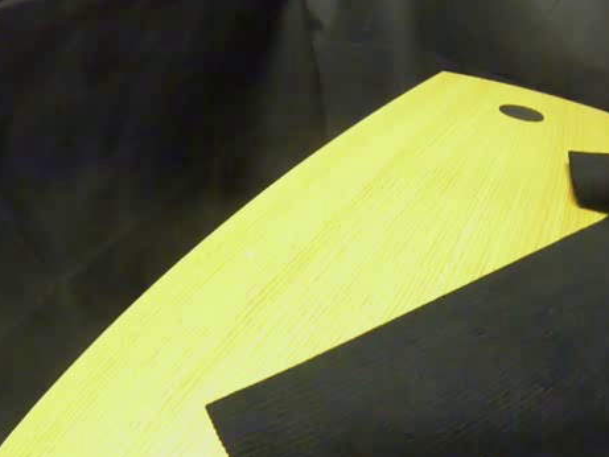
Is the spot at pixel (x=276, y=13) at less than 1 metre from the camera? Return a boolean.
True
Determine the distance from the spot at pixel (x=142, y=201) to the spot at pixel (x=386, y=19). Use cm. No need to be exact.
Roughly 54 centimetres
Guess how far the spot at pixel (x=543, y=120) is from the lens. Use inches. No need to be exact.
Roughly 16 inches
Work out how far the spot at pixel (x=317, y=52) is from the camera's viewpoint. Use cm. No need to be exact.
Roughly 75 centimetres
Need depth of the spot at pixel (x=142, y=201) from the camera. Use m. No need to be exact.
Roughly 0.54 metres
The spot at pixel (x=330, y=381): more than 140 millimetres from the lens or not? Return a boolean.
True
